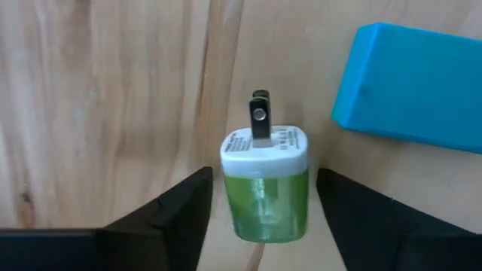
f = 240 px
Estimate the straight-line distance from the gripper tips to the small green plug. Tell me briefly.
Roughly 36 mm.
